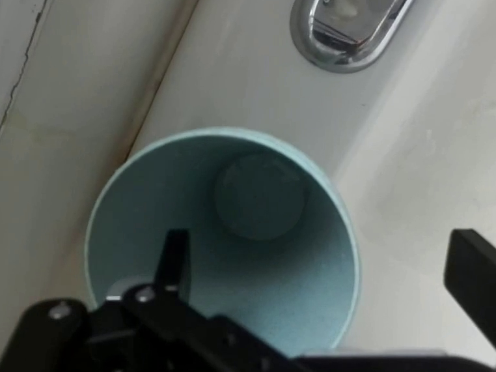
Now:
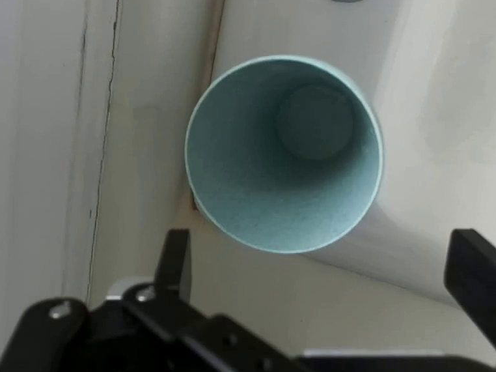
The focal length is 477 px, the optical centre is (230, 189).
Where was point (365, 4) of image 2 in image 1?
[346, 79]
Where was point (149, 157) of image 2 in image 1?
[46, 189]
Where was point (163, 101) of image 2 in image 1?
[81, 125]
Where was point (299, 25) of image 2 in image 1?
[267, 79]
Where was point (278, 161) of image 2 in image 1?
[206, 234]
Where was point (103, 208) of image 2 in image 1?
out of view
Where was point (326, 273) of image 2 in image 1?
hidden
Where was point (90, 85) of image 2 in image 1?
out of view
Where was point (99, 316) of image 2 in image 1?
on the gripper
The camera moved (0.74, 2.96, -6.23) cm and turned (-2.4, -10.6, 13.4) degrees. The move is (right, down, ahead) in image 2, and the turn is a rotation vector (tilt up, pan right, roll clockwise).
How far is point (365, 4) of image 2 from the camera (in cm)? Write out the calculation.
In image 1: (346, 79)
Lens distortion: small
Corrected for the turn = (346, 79) rotated by (2.4, 10.6, -13.4) degrees = (412, 14)
Disparity in x = 412 - 365 = 47 px
Pixels from centre = 412 - 230 = 182 px
Depth = (focal length * move right - pixels from centre * move ahead) / disparity = (477 * 0.74 - 182 * (-6.23)) / 47 = (352.98 - (-1133.86)) / 47 = 1486.84 / 47 = 31.6 cm
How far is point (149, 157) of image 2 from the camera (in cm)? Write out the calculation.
In image 1: (46, 189)
Lens distortion: small
Corrected for the turn = (46, 189) rotated by (2.4, 10.6, -13.4) degrees = (143, 200)
Disparity in y = 200 - 157 = 43 px
Pixels from centre = 200 - 189 = 11 px
Depth = (focal length * move down - pixels from centre * move ahead) / disparity = (477 * 2.96 - 11 * (-6.23)) / 43 = (1411.92 - (-68.53)) / 43 = 1480.45 / 43 = 34.4 cm
